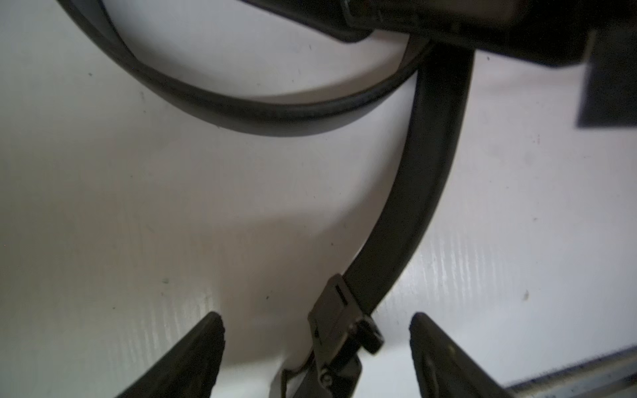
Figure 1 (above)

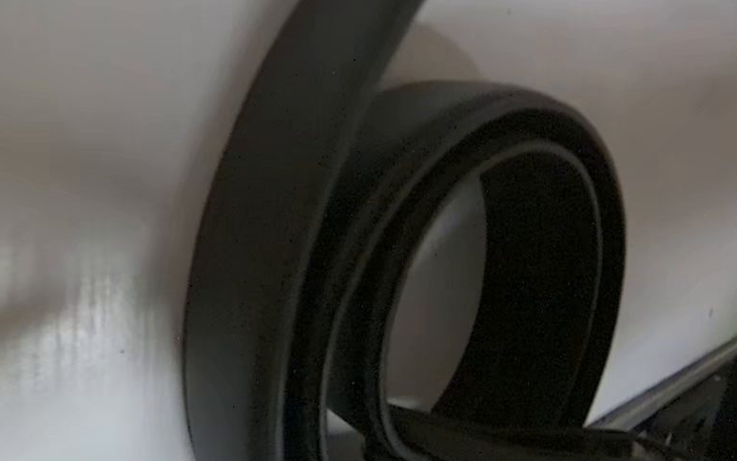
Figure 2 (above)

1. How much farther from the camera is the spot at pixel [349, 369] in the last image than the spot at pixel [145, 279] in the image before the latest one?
45 mm.
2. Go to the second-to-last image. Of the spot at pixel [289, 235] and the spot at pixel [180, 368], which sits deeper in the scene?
The spot at pixel [289, 235].
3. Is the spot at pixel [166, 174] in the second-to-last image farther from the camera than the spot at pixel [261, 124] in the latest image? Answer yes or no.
No.
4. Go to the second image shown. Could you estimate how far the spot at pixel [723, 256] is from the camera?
399 mm.
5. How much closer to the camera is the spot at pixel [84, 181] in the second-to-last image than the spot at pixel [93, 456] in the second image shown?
27 mm.
